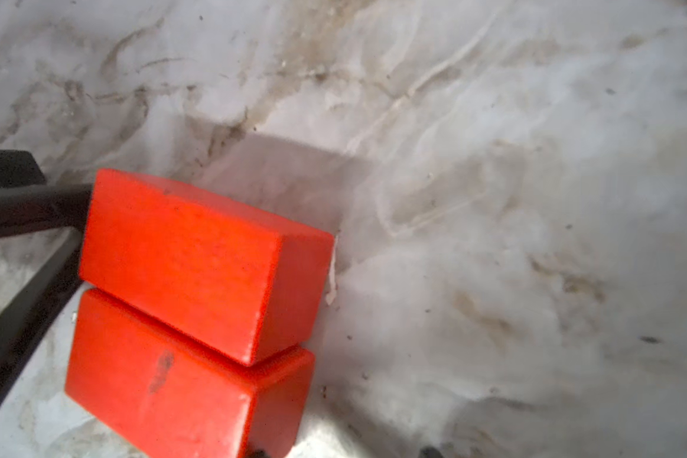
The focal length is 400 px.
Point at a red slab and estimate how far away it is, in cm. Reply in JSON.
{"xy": [214, 265], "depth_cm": 9.0}
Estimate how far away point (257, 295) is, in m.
0.09
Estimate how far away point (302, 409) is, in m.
0.11
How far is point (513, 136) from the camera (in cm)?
9.3
